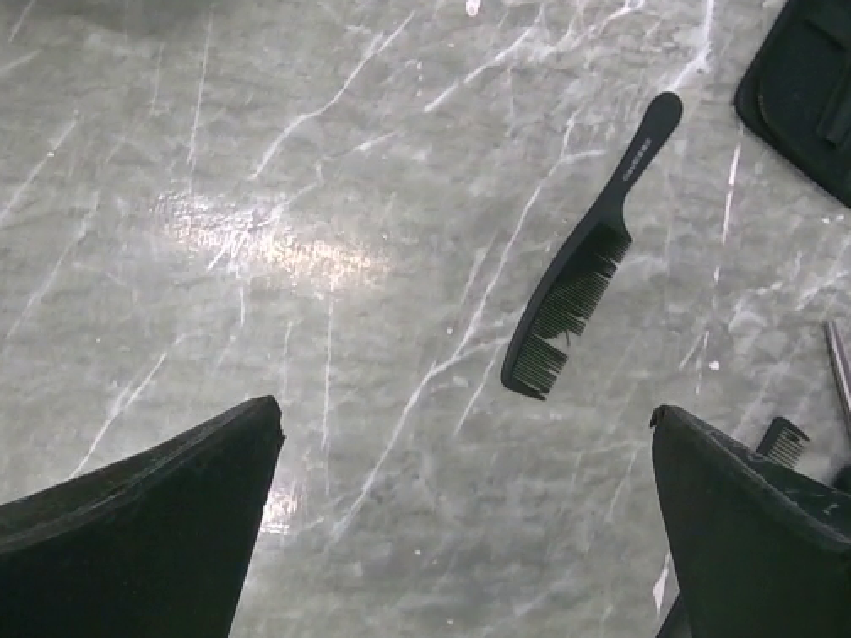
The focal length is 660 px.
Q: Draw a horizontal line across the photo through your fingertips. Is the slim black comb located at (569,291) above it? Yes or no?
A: Yes.
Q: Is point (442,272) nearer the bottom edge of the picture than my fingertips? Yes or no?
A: No.
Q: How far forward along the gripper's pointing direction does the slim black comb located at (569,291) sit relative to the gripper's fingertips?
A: 18.8 centimetres.
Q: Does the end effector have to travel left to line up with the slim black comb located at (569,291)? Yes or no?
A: No.
